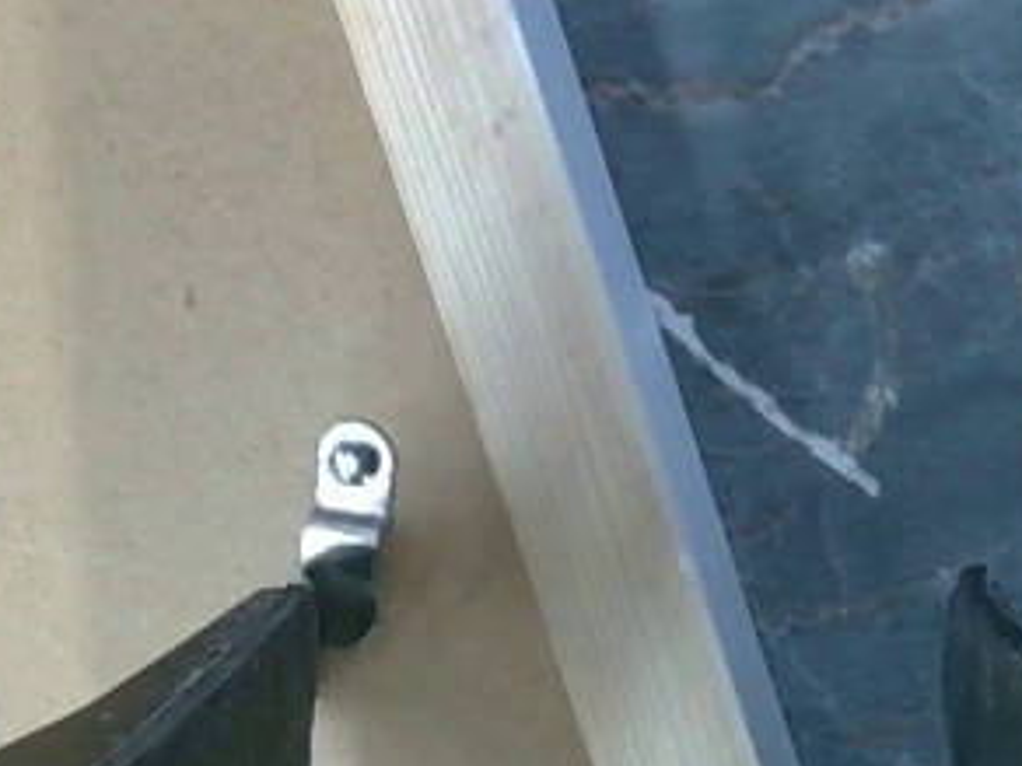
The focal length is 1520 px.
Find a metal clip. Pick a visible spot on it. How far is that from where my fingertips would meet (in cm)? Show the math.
Where the fingertips would meet: pixel (627, 617), depth ≈ 15.0 cm
Metal clip: pixel (351, 519), depth ≈ 15.1 cm
Ahead = object depth − fingertip depth = 15.1 − 15.0 = 0.1 cm
Right of the fingertips ≈ -2.7 cm
Down from the fingertips ≈ -0.9 cm
Total distance = √(ahead² + right² + down²) = √(0.1² + (-2.7)² + (-0.9)²) = 2.8 cm
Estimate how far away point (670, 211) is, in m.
0.151
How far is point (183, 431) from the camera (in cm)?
15.2
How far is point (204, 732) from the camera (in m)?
0.109
